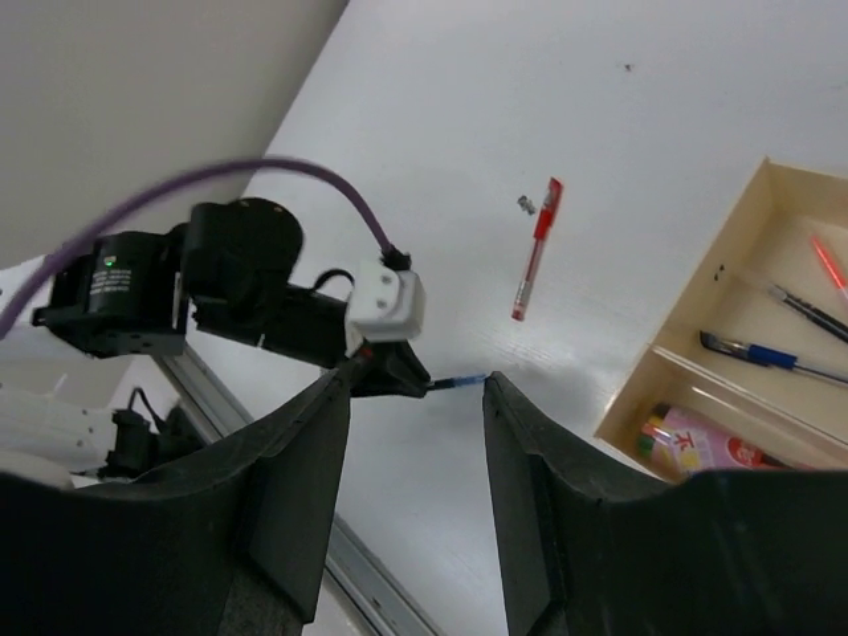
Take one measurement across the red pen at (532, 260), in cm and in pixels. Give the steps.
Physical size ≈ 14.6 cm
Endpoints: (514, 318), (558, 180)
Size in the image = √((558 − 514)² + (318 − 180)²) = 145 px
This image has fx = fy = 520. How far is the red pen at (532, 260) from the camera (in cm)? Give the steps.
Depth = focal length × physical size / size in the image = 520 × 14.6 / 145 = 52.4 cm
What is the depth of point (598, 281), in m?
0.467
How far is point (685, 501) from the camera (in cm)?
3.5
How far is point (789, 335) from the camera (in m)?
0.366
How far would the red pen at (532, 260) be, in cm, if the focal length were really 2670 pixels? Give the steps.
Depth = focal length × physical size / size in the image = 2670 × 14.6 / 145 = 268.8 cm
